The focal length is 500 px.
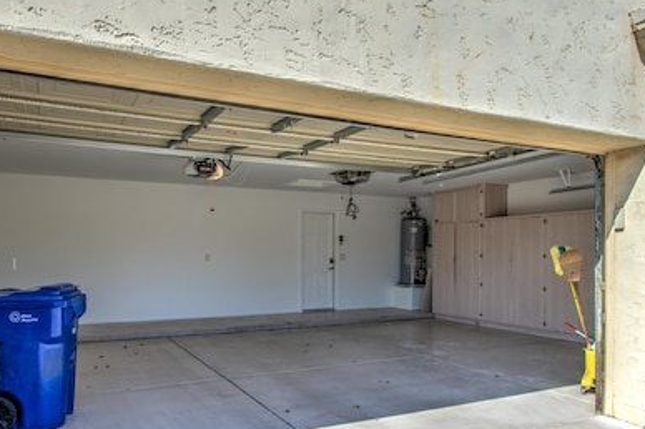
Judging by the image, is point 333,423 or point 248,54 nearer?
point 248,54

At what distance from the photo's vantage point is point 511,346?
7437 mm

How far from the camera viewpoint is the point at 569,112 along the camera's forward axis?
3637mm

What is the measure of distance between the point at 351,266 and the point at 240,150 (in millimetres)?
5746

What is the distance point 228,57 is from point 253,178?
6183mm

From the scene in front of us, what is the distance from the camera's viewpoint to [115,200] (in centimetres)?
845

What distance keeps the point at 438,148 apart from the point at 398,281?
19.8 ft

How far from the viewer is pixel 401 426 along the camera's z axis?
12.8 ft

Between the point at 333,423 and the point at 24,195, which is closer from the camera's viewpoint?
the point at 333,423

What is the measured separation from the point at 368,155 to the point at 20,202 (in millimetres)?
5673

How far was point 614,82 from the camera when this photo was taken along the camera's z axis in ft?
12.9

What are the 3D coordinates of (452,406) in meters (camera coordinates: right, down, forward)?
(1.15, 1.72, 4.47)

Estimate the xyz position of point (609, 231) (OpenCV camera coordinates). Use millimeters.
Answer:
(2331, 163, 4385)

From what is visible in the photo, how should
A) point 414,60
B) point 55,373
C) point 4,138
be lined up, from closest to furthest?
point 414,60 → point 55,373 → point 4,138

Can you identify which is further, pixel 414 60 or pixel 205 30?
pixel 414 60

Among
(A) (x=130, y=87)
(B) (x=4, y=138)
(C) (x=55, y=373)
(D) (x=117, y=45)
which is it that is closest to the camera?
(D) (x=117, y=45)

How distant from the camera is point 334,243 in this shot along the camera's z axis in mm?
10792

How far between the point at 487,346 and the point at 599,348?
313cm

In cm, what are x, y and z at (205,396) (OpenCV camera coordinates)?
(-113, 175, 456)

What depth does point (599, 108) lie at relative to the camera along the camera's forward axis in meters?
3.81

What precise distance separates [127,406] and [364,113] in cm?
322

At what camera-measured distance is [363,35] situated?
2.73 meters

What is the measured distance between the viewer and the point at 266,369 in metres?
5.72
